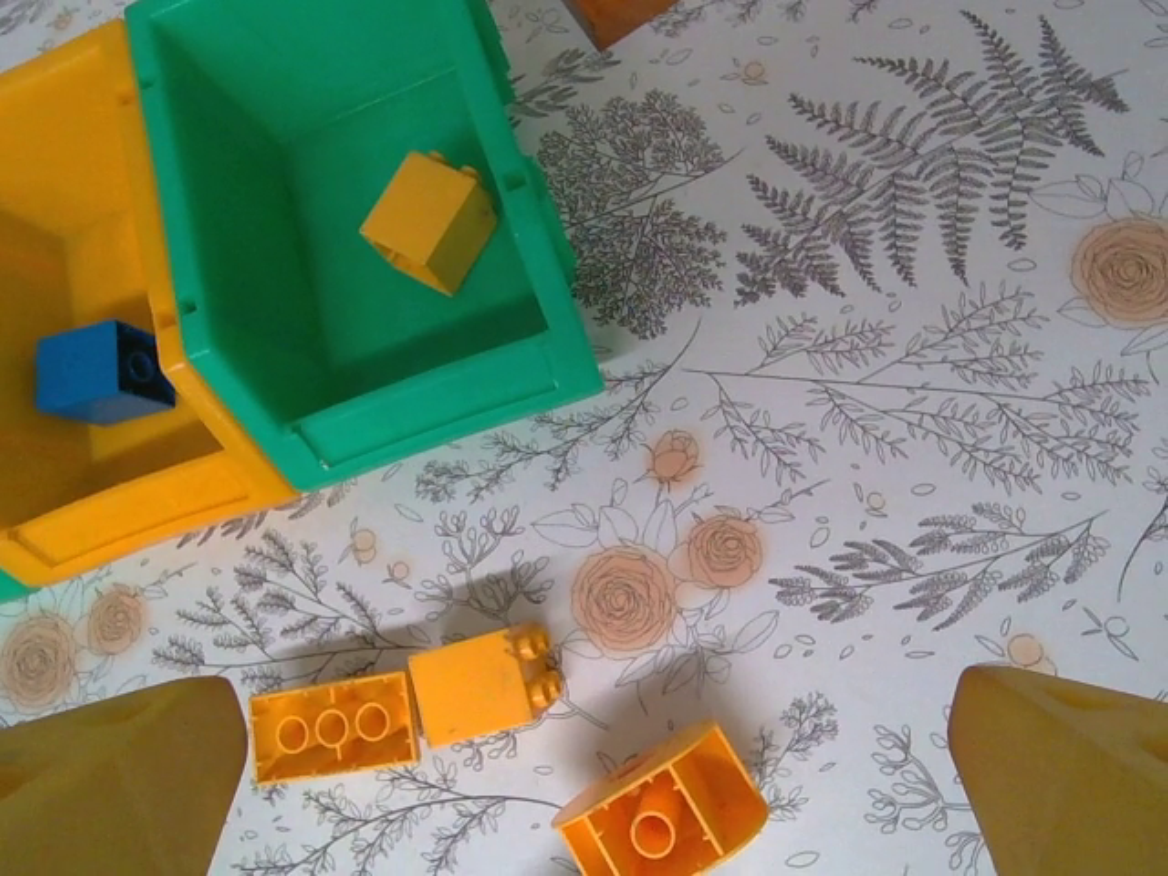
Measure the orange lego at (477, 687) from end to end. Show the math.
Actual span: about 4.6 cm
Edge pixels: (419, 703), (548, 668)
Apparent span = sqrt((548 - 419)^2 + (703 - 668)^2) = 134 px
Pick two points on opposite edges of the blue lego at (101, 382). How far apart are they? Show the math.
Actual span: about 4.2 cm
Edge pixels: (86, 328), (113, 425)
Apparent span = sqrt((113 - 86)^2 + (425 - 328)^2) = 101 px
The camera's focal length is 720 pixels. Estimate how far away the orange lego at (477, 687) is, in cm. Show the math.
Depth = focal length * actual span / apparent span = 720 * 4.6 / 134 = 24.7 cm
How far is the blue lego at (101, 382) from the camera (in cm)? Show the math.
Depth = focal length * actual span / apparent span = 720 * 4.2 / 101 = 29.9 cm
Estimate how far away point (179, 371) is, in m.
0.225
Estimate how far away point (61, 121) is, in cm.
27.8
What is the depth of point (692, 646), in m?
0.257
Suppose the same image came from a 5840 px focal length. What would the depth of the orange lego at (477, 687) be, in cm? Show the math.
Depth = focal length * actual span / apparent span = 5840 * 4.6 / 134 = 200.5 cm
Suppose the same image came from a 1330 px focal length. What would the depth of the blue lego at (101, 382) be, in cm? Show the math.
Depth = focal length * actual span / apparent span = 1330 * 4.2 / 101 = 55.3 cm
